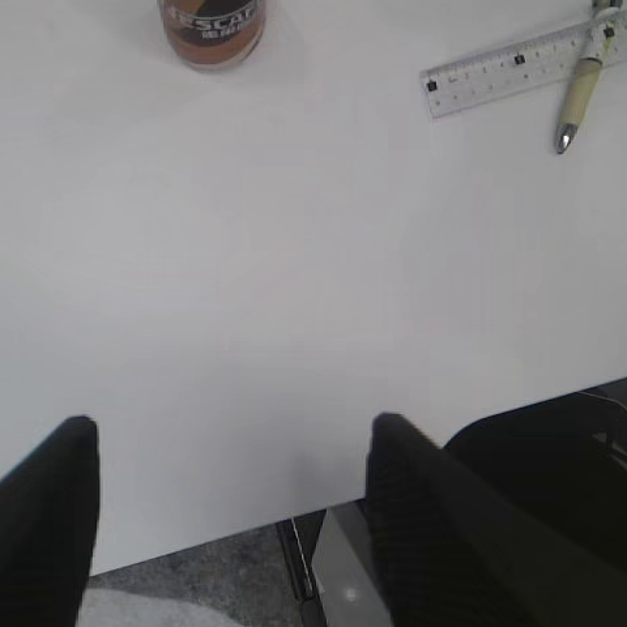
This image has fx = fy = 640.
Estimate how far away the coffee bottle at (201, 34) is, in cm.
34.4
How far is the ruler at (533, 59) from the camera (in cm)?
37.6
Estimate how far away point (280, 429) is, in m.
0.371
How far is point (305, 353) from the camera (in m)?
0.372
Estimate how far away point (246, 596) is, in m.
1.162
